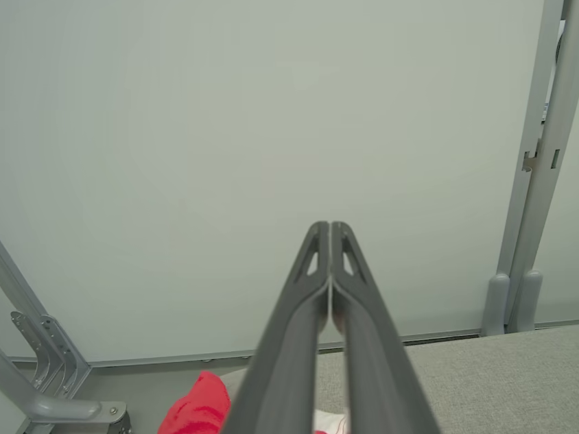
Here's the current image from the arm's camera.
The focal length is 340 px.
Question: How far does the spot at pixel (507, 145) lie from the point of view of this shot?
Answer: ~51.8 centimetres

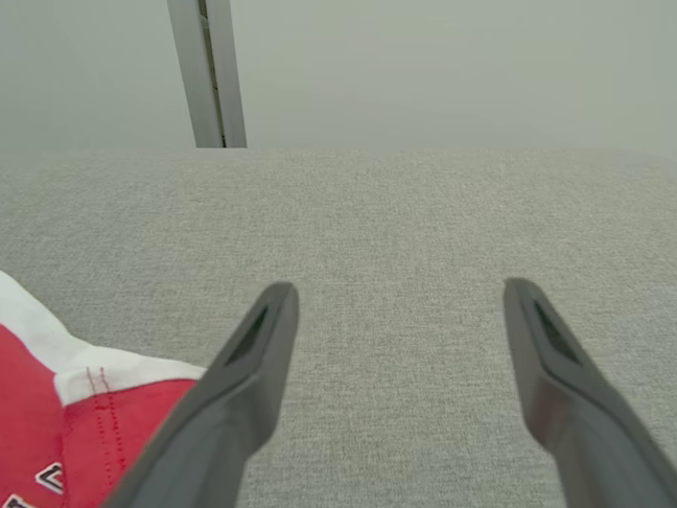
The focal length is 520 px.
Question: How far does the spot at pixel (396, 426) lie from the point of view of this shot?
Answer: ~22.1 centimetres

